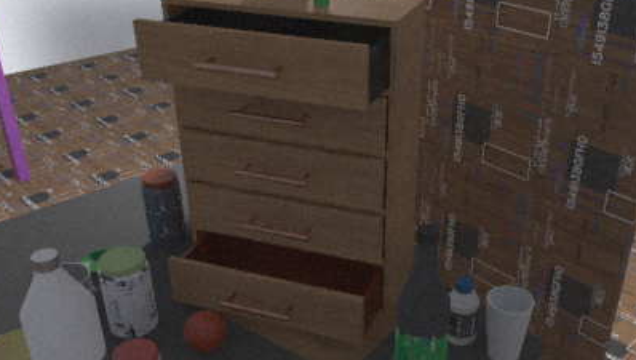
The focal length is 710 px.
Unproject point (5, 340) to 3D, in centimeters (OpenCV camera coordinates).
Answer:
(-50.3, 26.0, 117.5)

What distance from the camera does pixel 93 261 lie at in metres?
1.412

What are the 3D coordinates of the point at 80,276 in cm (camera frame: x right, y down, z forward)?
(-41.5, 17.0, 127.3)

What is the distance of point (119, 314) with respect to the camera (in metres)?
1.176

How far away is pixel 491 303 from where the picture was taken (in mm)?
1115

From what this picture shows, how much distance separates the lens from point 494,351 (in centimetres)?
111.0

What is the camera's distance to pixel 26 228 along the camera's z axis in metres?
1.543

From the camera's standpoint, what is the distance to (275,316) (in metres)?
1.152

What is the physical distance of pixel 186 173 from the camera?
50.07 inches

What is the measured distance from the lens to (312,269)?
1.331m

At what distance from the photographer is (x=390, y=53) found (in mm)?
1025

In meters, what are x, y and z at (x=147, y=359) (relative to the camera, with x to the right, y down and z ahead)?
(-0.241, 0.256, 1.016)
